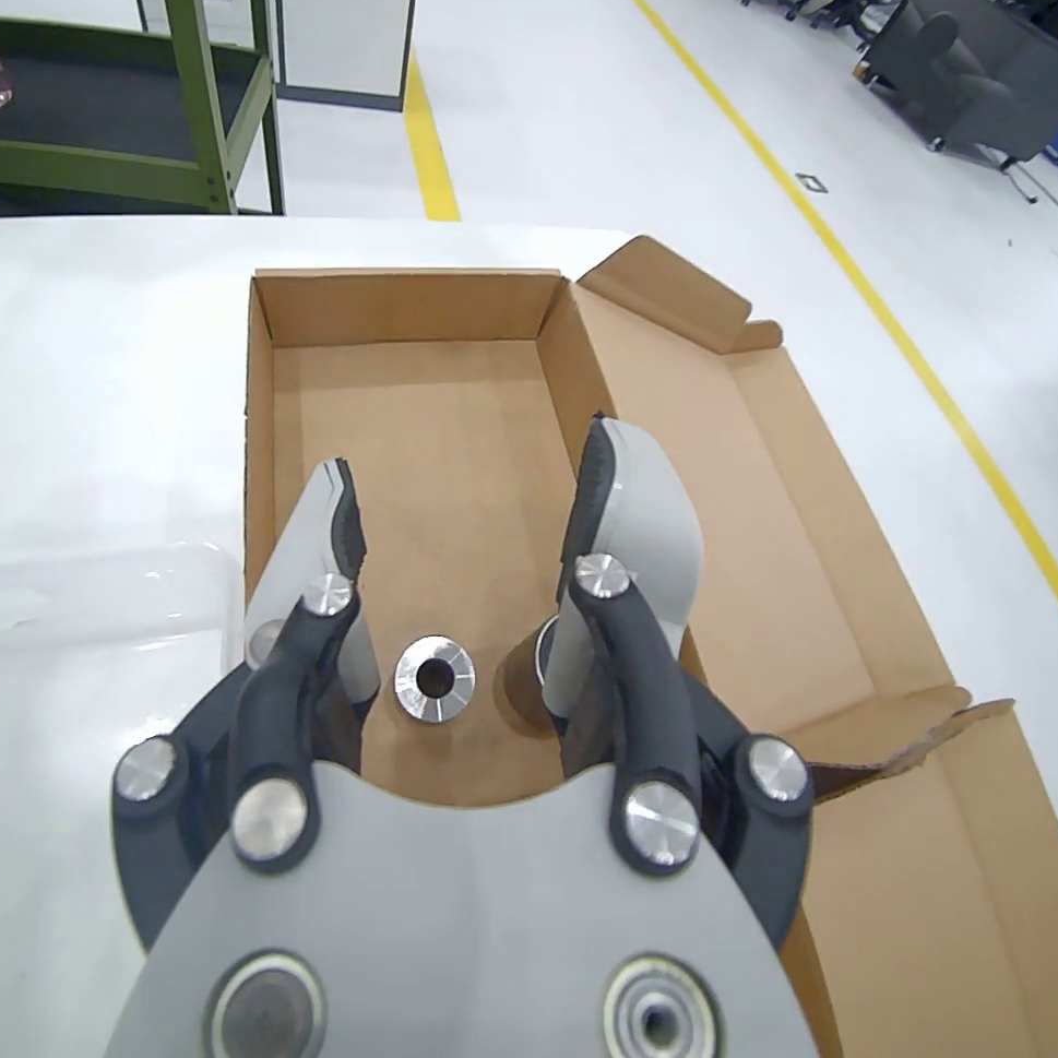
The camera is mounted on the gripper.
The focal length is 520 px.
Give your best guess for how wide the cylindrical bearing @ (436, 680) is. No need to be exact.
roughly 4cm
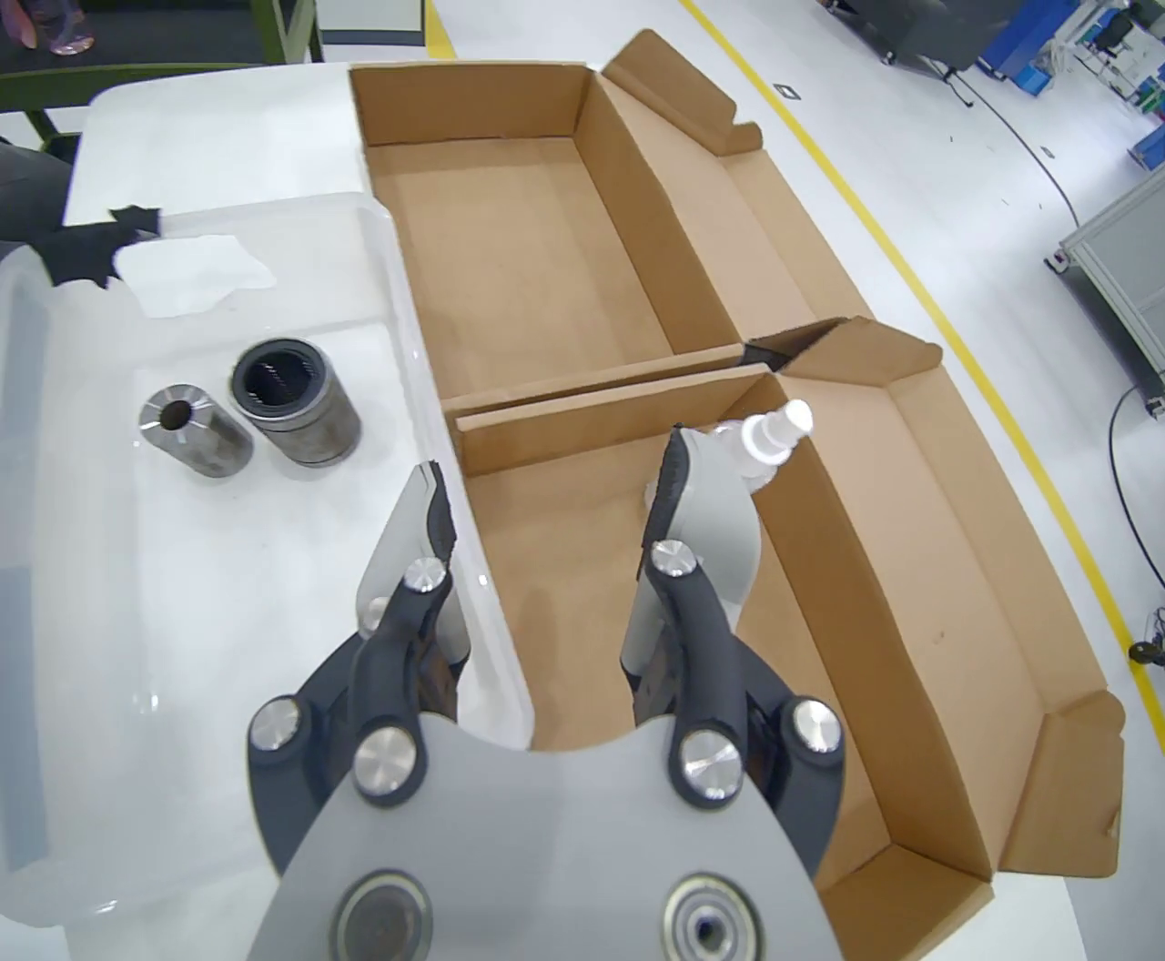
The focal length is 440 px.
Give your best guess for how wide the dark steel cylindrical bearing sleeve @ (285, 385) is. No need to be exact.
roughly 5cm
